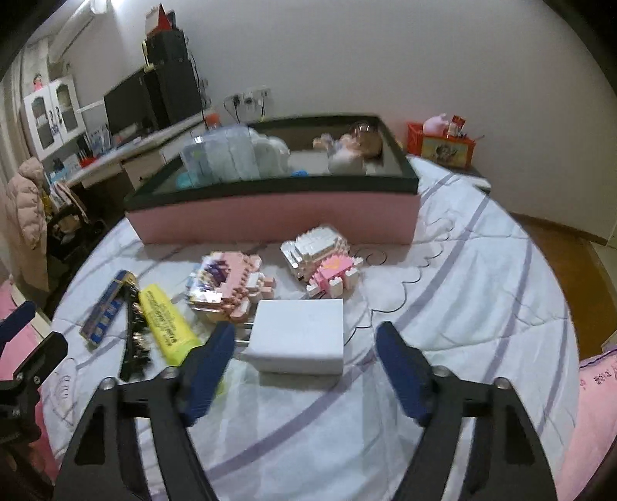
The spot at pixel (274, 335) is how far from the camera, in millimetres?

~118 mm

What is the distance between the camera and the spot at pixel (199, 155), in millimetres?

~169 mm

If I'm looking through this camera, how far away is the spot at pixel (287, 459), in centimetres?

~8.6 cm

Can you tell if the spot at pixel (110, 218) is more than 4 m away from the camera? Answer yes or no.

no

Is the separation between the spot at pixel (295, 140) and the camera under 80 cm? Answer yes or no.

yes

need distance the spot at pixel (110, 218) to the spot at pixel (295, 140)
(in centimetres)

~208.8 cm

